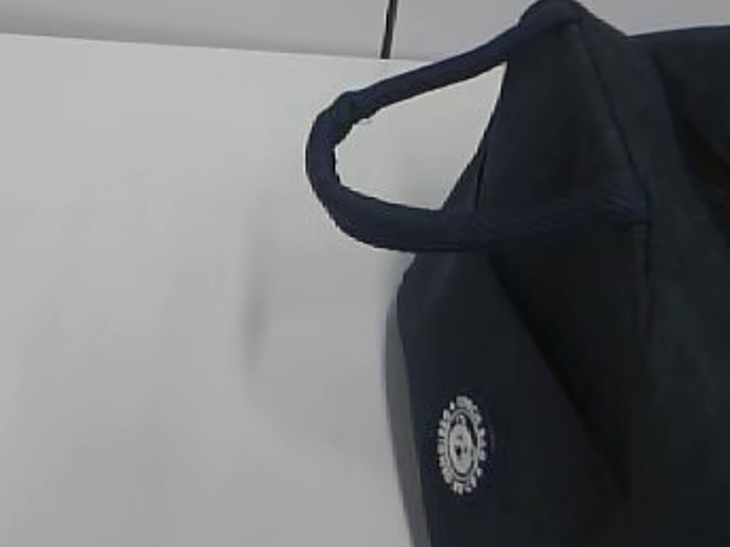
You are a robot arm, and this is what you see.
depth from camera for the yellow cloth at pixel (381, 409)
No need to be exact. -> no yellow cloth in this image
How much further from the camera does the surface at (58, 444) appear to be than the lunch bag at pixel (635, 382)? No need to be exact. -> 13 centimeters
How far back from the lens is the surface at (285, 304)? No need to be exact. -> 53 centimeters
